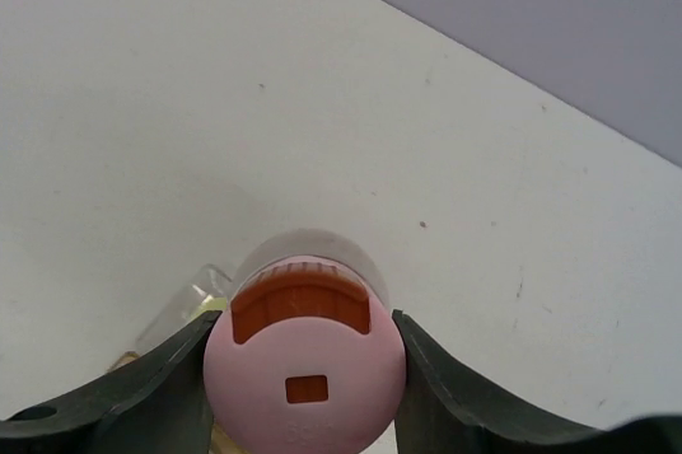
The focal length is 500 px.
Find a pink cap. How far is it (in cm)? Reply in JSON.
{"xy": [304, 357], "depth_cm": 11.4}
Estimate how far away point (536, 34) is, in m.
0.50
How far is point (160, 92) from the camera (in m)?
0.45
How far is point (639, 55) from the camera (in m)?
0.47
